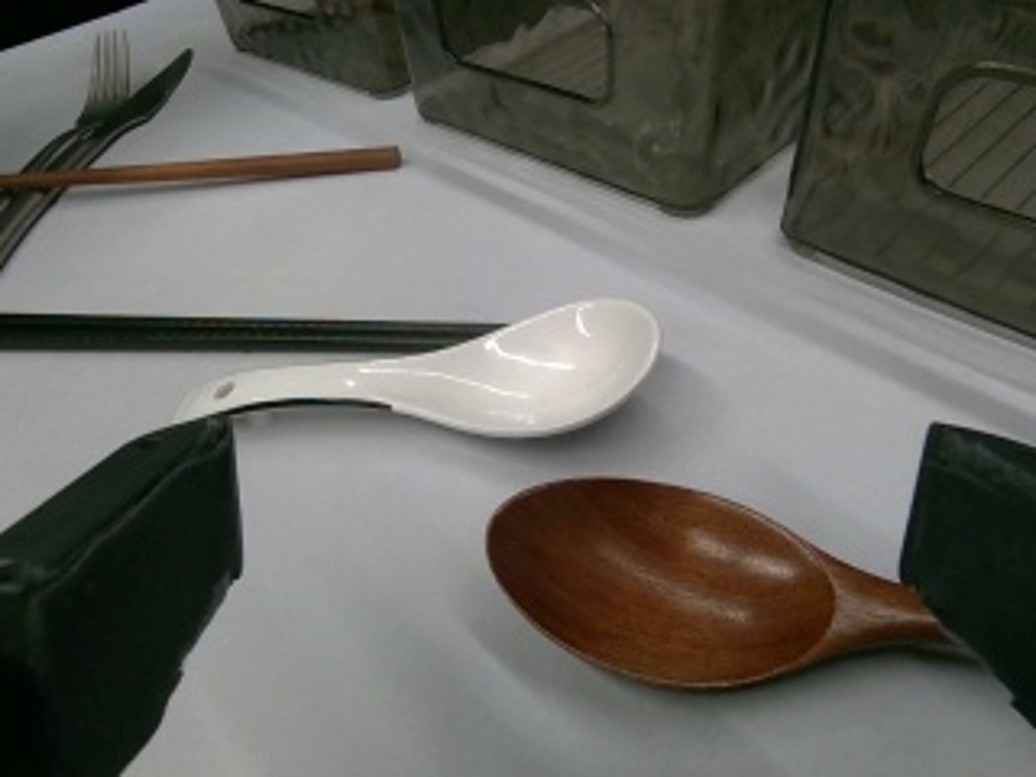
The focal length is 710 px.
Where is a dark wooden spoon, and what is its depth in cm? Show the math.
Location: (652, 574)
Endpoints: (698, 687), (735, 503)
Size in the image = √((735 - 698)² + (687 - 503)²) = 188 px
Physical size ≈ 3.6 cm
Distance from the camera = focal length × physical size / size in the image = 710 × 3.6 / 188 = 13.6 cm
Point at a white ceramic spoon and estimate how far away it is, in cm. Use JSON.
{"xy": [509, 373], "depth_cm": 17.8}
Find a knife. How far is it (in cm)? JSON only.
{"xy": [56, 160], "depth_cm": 32.9}
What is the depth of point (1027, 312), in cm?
17.2
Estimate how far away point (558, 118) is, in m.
0.247
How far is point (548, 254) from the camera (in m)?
0.229
